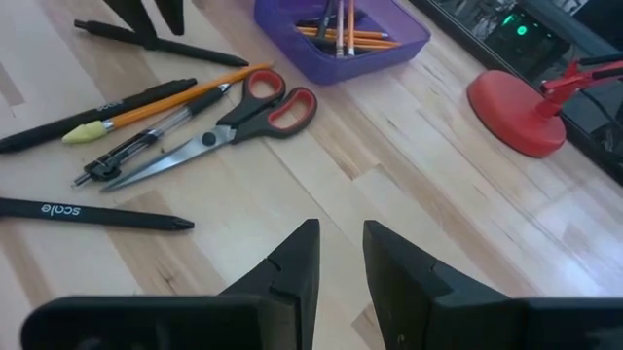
what's the gap in depth from point <51, 111> to point <385, 84>
A: 35.0 cm B: 17.2 cm C: 8.5 cm D: 4.2 cm
B: 17.2 cm

Camera distance of point <476, 71>?
A: 51.0 cm B: 124.0 cm C: 193.2 cm D: 79.5 cm
A: 51.0 cm

Measure the straight-line distance from point <520, 283> to point <51, 111>.
A: 23.2 cm B: 40.8 cm
B: 40.8 cm

How much is the distance from point <141, 264> to point <476, 71>?
A: 5.2 cm B: 53.9 cm C: 11.3 cm D: 24.7 cm
B: 53.9 cm

Which one is less deep in the scene, point <435, 67> or point <520, 283>?
A: point <520, 283> B: point <435, 67>
A: point <520, 283>

i need the depth for point <281, 212>
A: 13.8 cm B: 24.1 cm
B: 24.1 cm

Checking: how far is point <141, 264> from my camera right now?
A: 43.6 cm B: 12.2 cm C: 28.5 cm D: 18.7 cm
D: 18.7 cm

